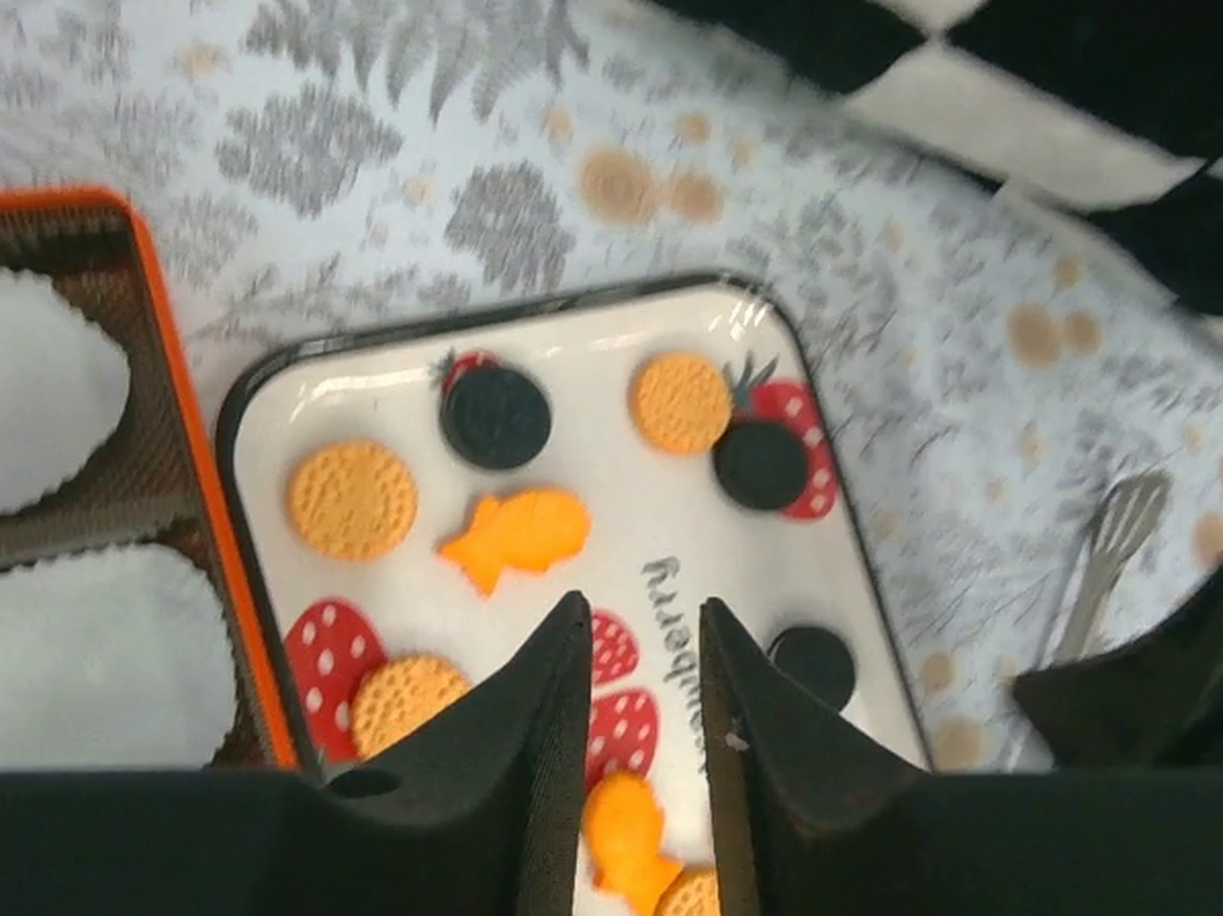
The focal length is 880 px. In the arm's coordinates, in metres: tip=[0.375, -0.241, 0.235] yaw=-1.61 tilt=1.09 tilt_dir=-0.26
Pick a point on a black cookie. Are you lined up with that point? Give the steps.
Black cookie: at (495, 420)
Where the gripper would land if it went straight down: (435, 633)
Error right in the picture ≈ 0.020 m
Error up in the picture ≈ 0.089 m
Picture right, in the arm's axes = (cos(yaw), sin(yaw)) = (cos(-1.61), sin(-1.61)) = (-0.039, -0.999)
Picture up, in the arm's axes = (-sin(yaw), cos(yaw)) = (0.999, -0.039)
Move = error right × picture right + error up × picture up = 0.020 × (-0.039, -0.999) + 0.089 × (0.999, -0.039) = (0.088, -0.023) m
Goal = tip + move = (0.375, -0.241) + (0.088, -0.023) = (0.463, -0.264) m
Distance to move = √(0.088² + (-0.023)²) = 0.091 m
Lined up (within 0.02 m)? 0.091 ≥ 0.02, so no
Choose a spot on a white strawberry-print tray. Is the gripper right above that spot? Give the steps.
White strawberry-print tray: at (684, 551)
Where the gripper would land if it went straight down: (435, 633)
Error right in the picture ≈ 0.111 m
Error up in the picture ≈ 0.038 m
Picture right, in the arm's axes = (cos(yaw), sin(yaw)) = (cos(-1.61), sin(-1.61)) = (-0.039, -0.999)
Picture up, in the arm's axes = (-sin(yaw), cos(yaw)) = (0.999, -0.039)
Move = error right × picture right + error up × picture up = 0.111 × (-0.039, -0.999) + 0.038 × (0.999, -0.039) = (0.034, -0.112) m
Goal = tip + move = (0.375, -0.241) + (0.034, -0.112) = (0.409, -0.353) m
Distance to move = √(0.034² + (-0.112)²) = 0.117 m
Lined up (within 0.02 m)? 0.117 ≥ 0.02, so no
